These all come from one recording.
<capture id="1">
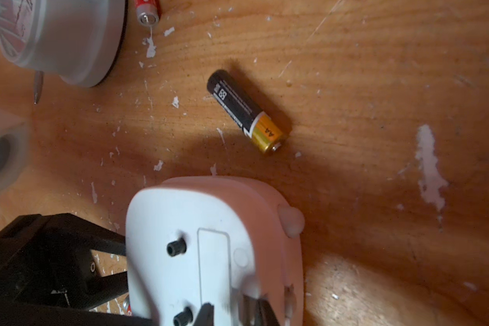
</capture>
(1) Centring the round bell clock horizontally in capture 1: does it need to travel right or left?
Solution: right
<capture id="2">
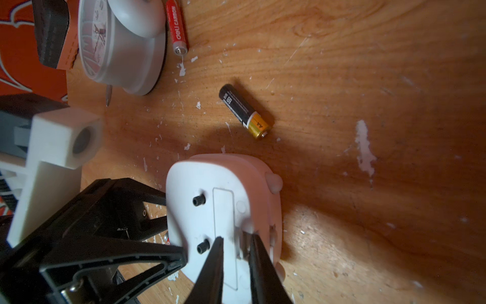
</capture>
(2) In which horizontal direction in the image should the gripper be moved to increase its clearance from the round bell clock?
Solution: right
